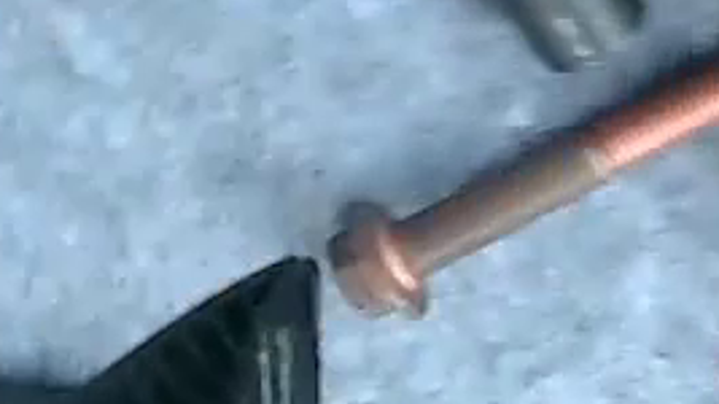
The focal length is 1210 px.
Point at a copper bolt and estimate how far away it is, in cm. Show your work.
Location: (386, 257)
Opposite edges: (336, 280), (701, 131)
Span in the image = sqrt((701 - 336)^2 + (280 - 131)^2) = 394 px
Real span ≈ 6.1 cm
Distance = focal length * real span / span in the image = 1210 * 6.1 / 394 = 18.7 cm
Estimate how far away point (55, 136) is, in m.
0.196
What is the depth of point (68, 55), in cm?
18.9
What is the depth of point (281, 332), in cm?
11.1
